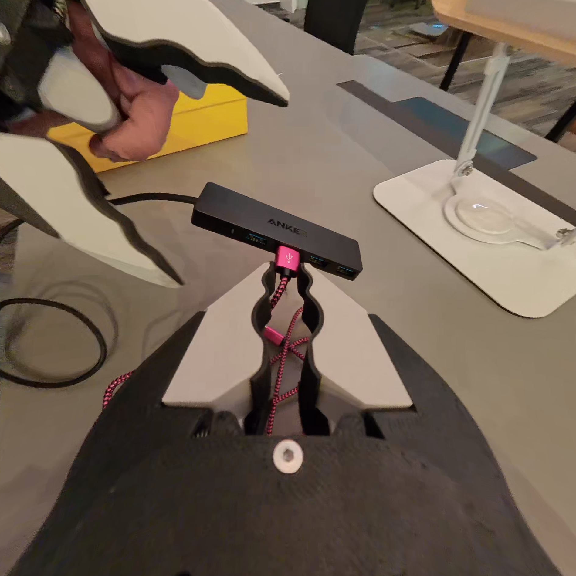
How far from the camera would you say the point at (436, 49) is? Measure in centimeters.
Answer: 283.2 centimeters.
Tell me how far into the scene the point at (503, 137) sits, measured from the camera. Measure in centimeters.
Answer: 40.9 centimeters.
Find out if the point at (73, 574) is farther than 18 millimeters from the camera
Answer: Yes.
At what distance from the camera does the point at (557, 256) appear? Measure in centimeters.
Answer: 26.2 centimeters.
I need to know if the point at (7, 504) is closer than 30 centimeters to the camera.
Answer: Yes.
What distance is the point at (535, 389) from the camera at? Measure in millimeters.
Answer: 192 millimeters.
